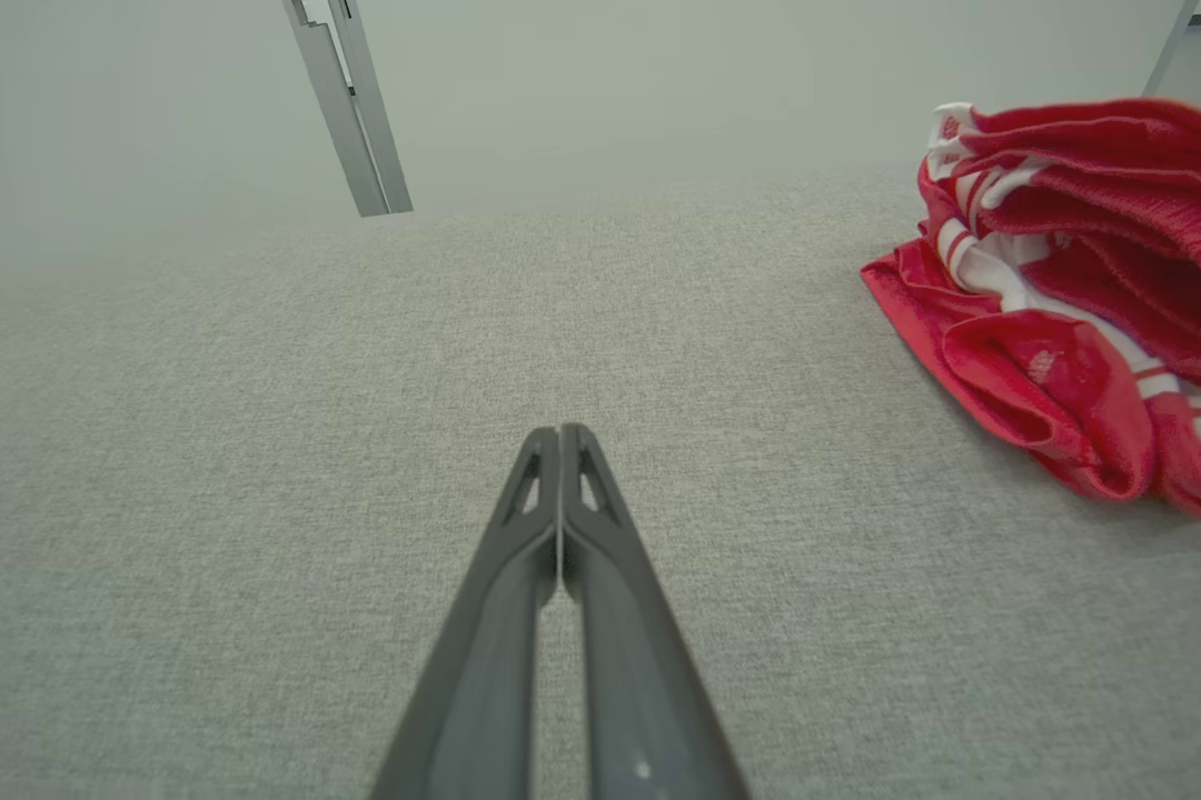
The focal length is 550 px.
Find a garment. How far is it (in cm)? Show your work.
Location: (1065, 292)
Edges: (1056, 107), (1056, 477)
Size in the image = 477 - 107 = 370 px
Physical size ≈ 11.5 cm
Depth = focal length * physical size / size in the image = 550 * 11.5 / 370 = 17.1 cm
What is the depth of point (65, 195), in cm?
71.6
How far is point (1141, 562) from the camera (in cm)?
14.5
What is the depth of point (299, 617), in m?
0.166
